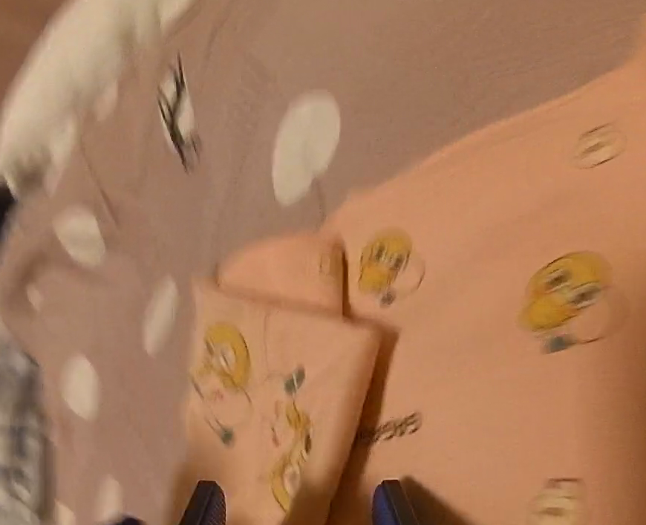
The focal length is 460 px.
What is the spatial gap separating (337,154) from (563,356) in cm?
16.3

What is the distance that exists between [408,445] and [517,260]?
0.062 metres

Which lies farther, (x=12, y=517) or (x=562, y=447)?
(x=12, y=517)

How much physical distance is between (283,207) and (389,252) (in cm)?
11.6

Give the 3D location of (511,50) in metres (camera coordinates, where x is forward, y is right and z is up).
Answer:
(0.161, 0.074, 0.090)

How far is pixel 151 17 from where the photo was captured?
0.480 meters

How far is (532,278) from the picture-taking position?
0.114 meters

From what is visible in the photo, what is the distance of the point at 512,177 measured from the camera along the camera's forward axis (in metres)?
0.134

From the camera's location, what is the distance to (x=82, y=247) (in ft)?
1.574

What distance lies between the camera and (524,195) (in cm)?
12.8

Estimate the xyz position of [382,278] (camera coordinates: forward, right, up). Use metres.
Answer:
(0.157, 0.020, -0.005)

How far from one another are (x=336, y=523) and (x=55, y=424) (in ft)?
1.712

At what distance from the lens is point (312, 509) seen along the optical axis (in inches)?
5.02

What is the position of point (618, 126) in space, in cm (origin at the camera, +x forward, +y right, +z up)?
(11.1, 8.5, 4.5)

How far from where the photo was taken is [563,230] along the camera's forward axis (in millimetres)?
113

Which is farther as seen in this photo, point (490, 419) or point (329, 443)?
point (329, 443)

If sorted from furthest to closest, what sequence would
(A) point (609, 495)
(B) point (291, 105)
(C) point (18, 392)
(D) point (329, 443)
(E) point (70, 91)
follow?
(C) point (18, 392)
(E) point (70, 91)
(B) point (291, 105)
(D) point (329, 443)
(A) point (609, 495)

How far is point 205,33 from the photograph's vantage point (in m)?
0.354

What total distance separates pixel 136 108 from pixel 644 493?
497 millimetres

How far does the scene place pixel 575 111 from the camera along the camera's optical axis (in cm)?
12.5

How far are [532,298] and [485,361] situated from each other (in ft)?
0.070

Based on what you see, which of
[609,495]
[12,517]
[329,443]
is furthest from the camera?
[12,517]
